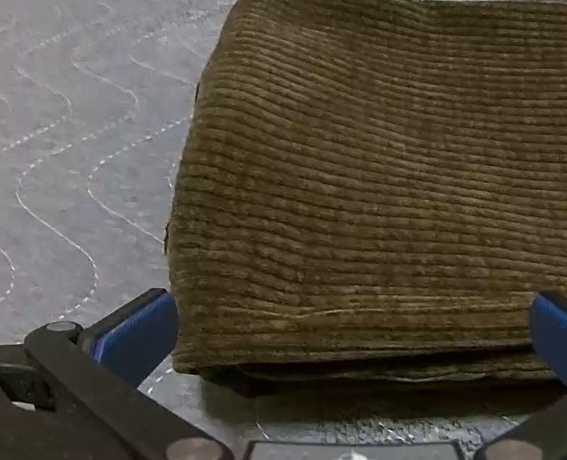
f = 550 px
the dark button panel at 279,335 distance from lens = Dark button panel not visible.
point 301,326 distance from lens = 19.0cm.
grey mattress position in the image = 6,41
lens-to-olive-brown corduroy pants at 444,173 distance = 25.0cm.
